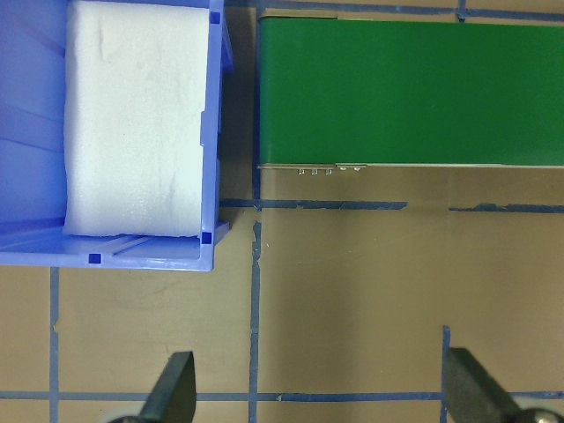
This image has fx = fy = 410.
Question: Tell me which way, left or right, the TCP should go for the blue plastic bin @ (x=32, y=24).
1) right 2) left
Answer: 2

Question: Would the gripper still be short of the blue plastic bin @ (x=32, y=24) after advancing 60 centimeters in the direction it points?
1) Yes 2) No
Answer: 2

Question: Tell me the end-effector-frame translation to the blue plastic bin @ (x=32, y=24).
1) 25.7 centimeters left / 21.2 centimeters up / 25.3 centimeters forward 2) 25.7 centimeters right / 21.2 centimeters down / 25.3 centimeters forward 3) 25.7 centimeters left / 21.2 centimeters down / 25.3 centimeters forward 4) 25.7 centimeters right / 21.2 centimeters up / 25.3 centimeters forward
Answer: 1

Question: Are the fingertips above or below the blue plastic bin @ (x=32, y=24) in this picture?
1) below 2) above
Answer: 1

